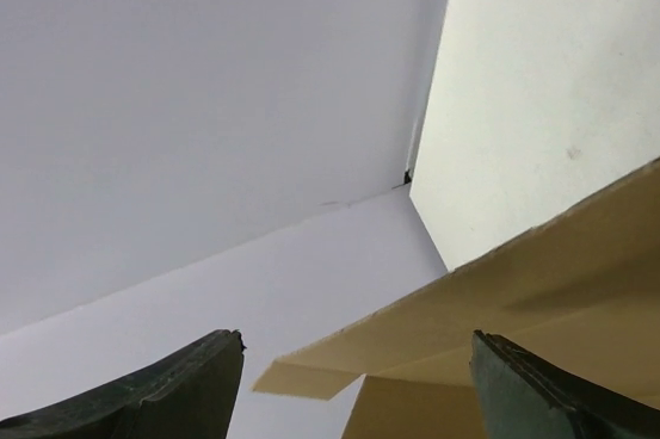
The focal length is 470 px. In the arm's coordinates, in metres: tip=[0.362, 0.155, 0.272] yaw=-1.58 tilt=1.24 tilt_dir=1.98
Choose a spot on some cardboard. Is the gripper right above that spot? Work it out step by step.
Cardboard: at (621, 291)
Going straight down, the gripper lands at: (440, 274)
Gap right in the picture ~ 0.026 m
Gap up in the picture ~ 0.007 m (as if seen from straight overhead; perspective puts the point's pixel below the landing spot)
Picture right, in the arm's axes = (cos(yaw), sin(yaw)) = (cos(-1.58), sin(-1.58)) = (-0.009, -1.000)
Picture up, in the arm's axes = (-sin(yaw), cos(yaw)) = (1.000, -0.009)
Move = gap right * picture right + gap up * picture up = 0.026 * (-0.009, -1.000) + 0.007 * (1.000, -0.009) = (0.007, -0.026) m
Goal = tip + move = (0.362, 0.155) + (0.007, -0.026) = (0.369, 0.129) m
Distance to move = sqrt(0.007**2 + (-0.026)**2) = 0.027 m
Lined up (within 0.02 m)? 0.027 >= 0.02, so no
